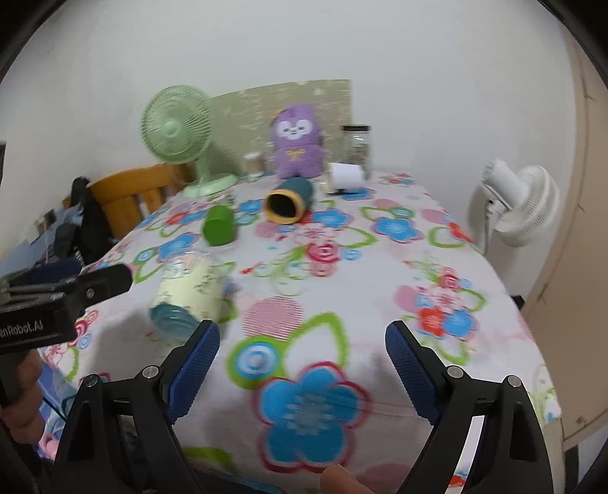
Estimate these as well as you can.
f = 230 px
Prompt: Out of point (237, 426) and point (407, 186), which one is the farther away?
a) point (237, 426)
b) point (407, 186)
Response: b)

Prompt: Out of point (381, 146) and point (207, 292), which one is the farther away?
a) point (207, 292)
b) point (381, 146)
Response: b)

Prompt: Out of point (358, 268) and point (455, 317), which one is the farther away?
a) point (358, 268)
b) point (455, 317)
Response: a)

